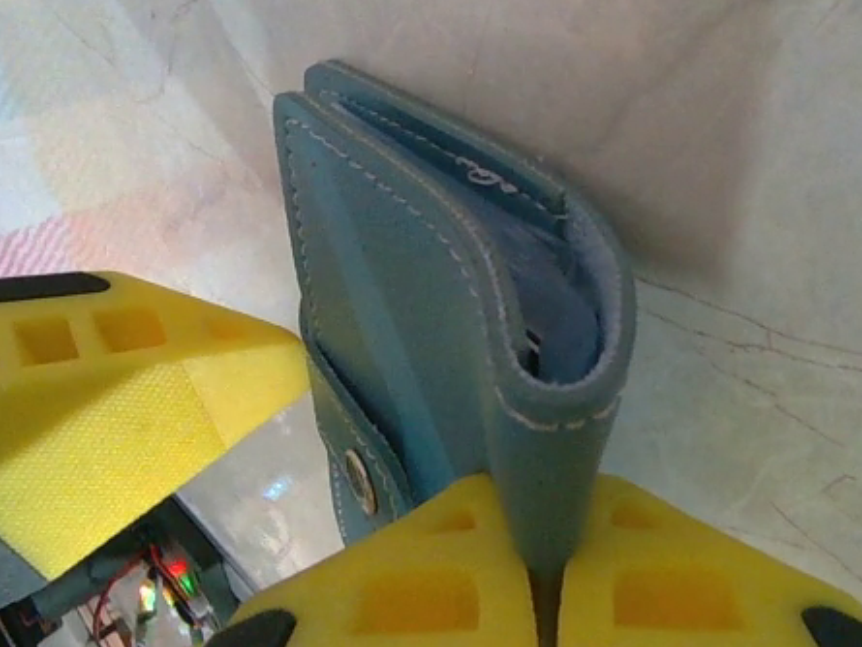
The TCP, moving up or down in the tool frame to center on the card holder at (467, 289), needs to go 3.3 centimeters up.
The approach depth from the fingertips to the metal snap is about 2.7 centimeters.
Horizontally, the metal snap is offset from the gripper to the left.
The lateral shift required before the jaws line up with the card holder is 0.8 centimeters to the left.
